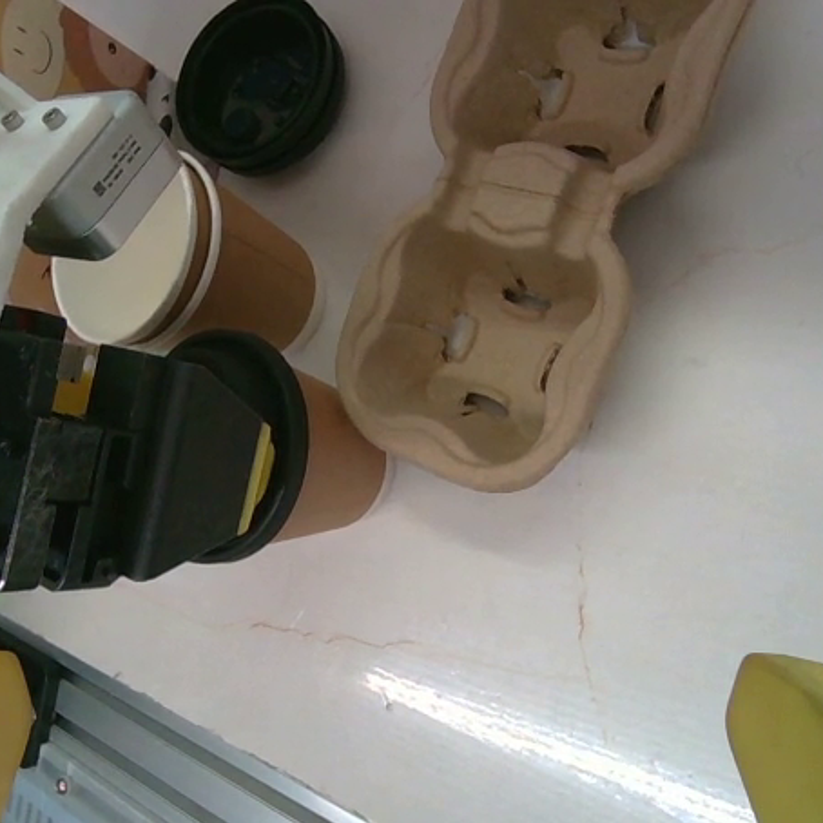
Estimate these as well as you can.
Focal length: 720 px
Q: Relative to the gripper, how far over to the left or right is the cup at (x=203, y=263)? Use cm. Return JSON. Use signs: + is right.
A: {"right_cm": -6.8}
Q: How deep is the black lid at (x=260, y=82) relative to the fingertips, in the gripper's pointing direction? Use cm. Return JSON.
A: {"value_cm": 35.0}
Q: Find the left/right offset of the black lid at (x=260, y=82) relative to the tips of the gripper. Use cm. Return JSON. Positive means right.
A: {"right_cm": -6.2}
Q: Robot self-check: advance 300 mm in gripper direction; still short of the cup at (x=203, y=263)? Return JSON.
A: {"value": false}
